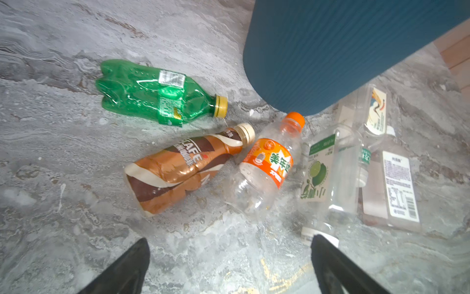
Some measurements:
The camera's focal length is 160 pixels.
Question: Going to the brown bottle at [173, 172] after the orange-label bottle at [270, 156], would the gripper head right or left? Answer in JSON.
Answer: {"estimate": "left"}

Question: From the camera's perspective, should a hand pushing the brown bottle at [173, 172] sideways toward the gripper start on its right or left side? Answer in JSON.
Answer: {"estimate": "left"}

Question: In a horizontally flipped copy of this image, which side of the crushed green bottle at [159, 95] would the orange-label bottle at [270, 156] be on, right or left? Answer in JSON.
Answer: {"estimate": "left"}

